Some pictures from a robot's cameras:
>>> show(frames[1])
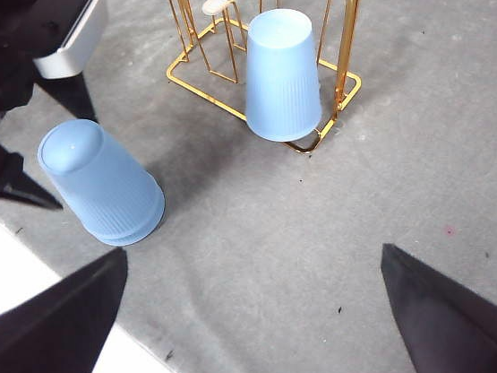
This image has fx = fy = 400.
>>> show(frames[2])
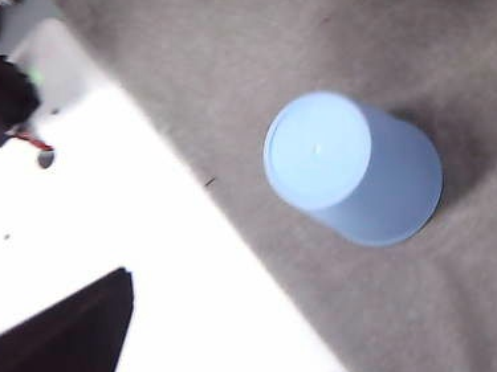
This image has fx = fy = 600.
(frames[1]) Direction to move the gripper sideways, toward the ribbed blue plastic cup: left.
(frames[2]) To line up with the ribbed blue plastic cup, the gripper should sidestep right.
